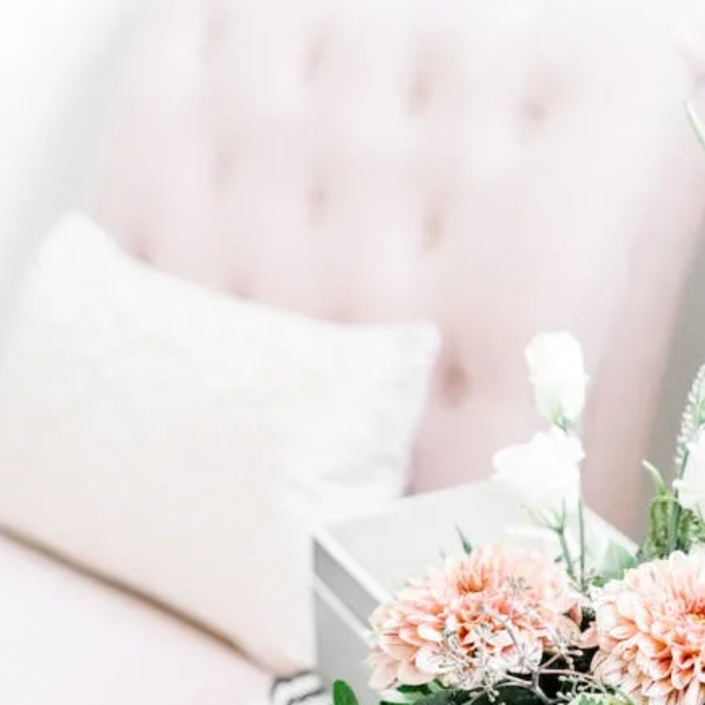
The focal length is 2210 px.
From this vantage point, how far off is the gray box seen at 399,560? About 128.3 centimetres
